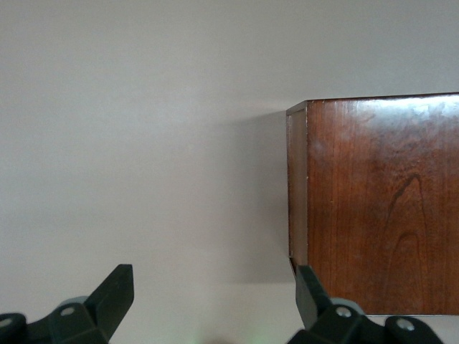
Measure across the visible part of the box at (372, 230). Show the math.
Real size ≈ 33.8 cm
Edges: (372, 97), (372, 314)
Size in the image = 314 - 97 = 217 px
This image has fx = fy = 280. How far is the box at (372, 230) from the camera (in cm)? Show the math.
Distance from the camera = focal length · real size / size in the image = 280 · 33.8 / 217 = 43.6 cm
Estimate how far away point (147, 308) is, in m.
0.702
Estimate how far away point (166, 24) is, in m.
0.593
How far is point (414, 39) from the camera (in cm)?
56.9
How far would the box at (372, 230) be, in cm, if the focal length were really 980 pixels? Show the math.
Distance from the camera = focal length · real size / size in the image = 980 · 33.8 / 217 = 152.6 cm
